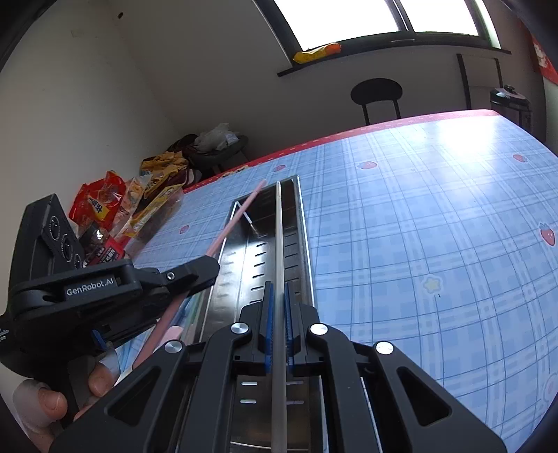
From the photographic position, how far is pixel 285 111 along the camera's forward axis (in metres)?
1.029

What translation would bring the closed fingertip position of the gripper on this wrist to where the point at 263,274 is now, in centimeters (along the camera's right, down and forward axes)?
(-1.6, 0.8, 9.3)

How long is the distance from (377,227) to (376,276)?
0.059m

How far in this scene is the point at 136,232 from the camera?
0.419 metres

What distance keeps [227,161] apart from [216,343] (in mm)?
1182

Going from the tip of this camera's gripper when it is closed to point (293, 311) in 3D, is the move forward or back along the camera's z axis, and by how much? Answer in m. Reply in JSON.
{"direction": "back", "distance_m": 0.035}

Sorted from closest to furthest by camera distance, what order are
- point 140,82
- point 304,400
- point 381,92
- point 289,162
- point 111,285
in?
point 111,285, point 304,400, point 289,162, point 381,92, point 140,82

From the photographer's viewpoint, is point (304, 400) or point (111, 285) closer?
point (111, 285)

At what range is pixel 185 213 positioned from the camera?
0.469 metres

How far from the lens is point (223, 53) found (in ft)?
2.762

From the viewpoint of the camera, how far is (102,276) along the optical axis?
77 millimetres

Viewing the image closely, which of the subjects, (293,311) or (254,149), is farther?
(254,149)

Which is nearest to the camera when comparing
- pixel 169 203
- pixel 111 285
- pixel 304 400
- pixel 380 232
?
pixel 111 285

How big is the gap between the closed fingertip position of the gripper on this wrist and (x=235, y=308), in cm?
8.7

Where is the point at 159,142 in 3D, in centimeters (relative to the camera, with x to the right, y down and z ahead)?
(-71.1, -53.9, 107.1)

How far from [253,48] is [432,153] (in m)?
1.081

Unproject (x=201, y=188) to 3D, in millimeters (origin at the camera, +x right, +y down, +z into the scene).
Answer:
(-207, -117, 550)

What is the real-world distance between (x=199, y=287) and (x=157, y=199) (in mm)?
501

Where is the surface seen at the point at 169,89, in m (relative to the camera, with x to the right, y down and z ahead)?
(-0.680, -0.899, 1.003)

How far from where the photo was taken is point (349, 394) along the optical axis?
0.046 metres

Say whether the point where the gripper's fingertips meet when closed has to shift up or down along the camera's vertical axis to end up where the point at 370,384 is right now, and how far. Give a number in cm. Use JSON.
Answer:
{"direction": "down", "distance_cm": 2.0}

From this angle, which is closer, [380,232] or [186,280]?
[186,280]

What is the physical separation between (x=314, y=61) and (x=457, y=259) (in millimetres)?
1095

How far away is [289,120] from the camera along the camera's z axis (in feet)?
3.470

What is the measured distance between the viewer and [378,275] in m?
0.163

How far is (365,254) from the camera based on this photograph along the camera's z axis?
0.184 m

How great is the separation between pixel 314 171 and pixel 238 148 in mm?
797
